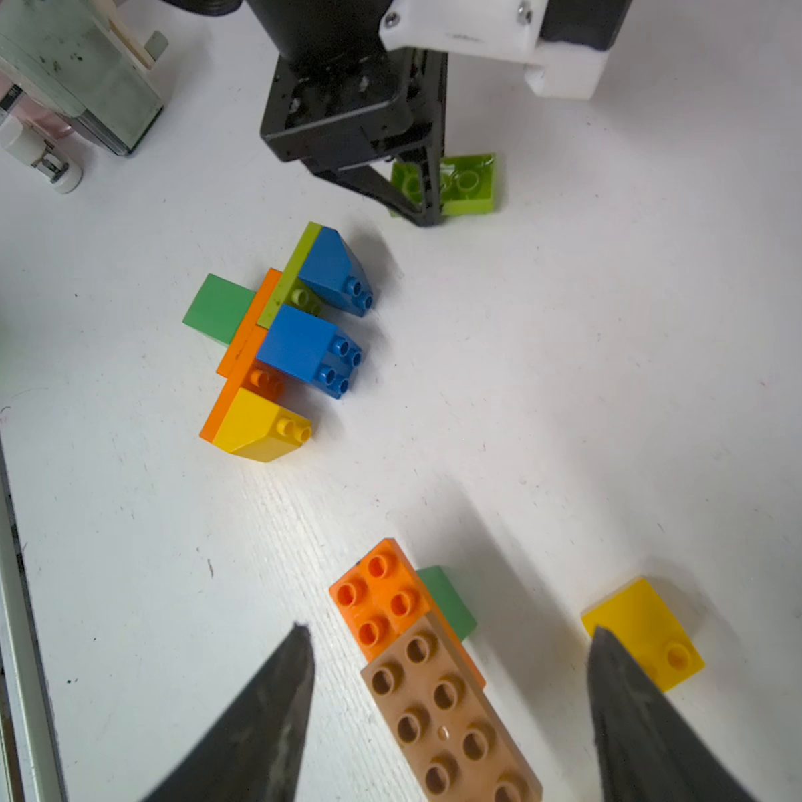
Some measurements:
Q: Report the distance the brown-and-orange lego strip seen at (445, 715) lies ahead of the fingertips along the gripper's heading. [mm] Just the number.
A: 30
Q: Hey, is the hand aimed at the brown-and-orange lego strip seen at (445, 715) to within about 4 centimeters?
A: no
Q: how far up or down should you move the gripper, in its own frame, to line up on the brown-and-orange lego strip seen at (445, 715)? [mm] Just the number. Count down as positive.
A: 71
